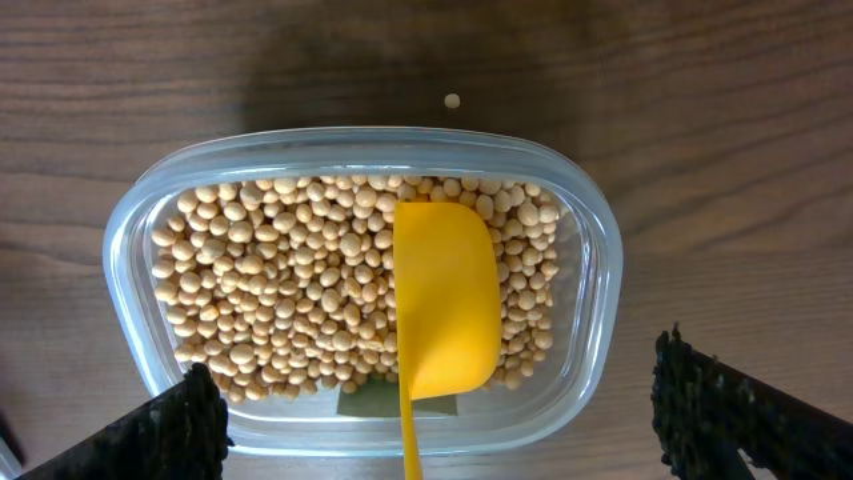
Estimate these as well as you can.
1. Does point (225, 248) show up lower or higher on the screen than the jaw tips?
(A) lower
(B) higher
B
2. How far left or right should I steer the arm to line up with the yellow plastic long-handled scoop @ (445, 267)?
Right: 0.3 inches.
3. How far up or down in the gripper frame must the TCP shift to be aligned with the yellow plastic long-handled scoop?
Up: 0.3 inches.
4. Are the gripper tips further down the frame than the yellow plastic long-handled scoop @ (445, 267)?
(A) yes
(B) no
A
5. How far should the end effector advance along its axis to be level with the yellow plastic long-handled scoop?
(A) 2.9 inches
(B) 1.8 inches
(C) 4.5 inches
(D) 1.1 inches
B
